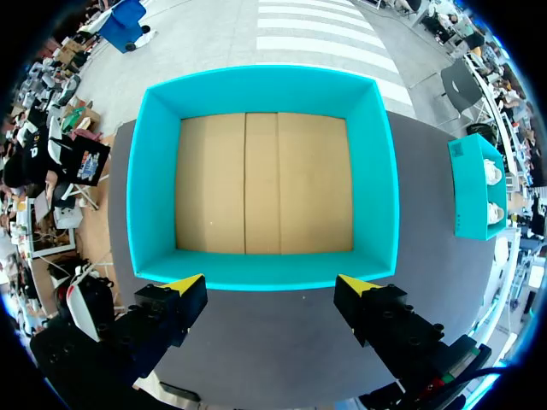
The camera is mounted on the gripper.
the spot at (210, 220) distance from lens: 0.33m
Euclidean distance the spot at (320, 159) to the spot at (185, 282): 0.31m
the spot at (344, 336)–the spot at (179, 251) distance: 0.43m
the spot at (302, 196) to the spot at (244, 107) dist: 0.21m
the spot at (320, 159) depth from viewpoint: 0.33m
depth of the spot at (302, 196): 0.33m
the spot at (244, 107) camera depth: 0.31m
